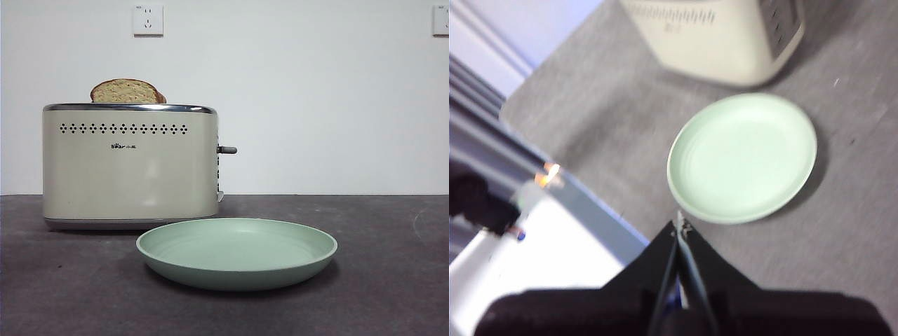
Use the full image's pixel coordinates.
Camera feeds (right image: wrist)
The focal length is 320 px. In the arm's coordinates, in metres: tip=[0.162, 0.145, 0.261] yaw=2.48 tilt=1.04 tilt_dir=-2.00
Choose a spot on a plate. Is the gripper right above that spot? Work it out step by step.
Plate: at (743, 158)
Spot straight below the gripper: (767, 326)
Gap right in the image: about 0.003 m
Gap up in the image: about 0.206 m
Image right, in the arm's axes = (cos(yaw), sin(yaw)) = (cos(2.48), sin(2.48)) = (-0.789, 0.614)
Image up, in the arm's axes = (-sin(yaw), cos(yaw)) = (-0.614, -0.789)
Move = gap right * image right + gap up * image up = 0.003 * (-0.789, 0.614) + 0.206 * (-0.614, -0.789) = (-0.129, -0.161) m
New position = tip + move = (0.162, 0.145) + (-0.129, -0.161) = (0.033, -0.016) m
Length of the move = sqrt((-0.129)^2 + (-0.161)^2) = 0.206 m
Lined up (within 0.02 m)? 0.206 >= 0.02, so no
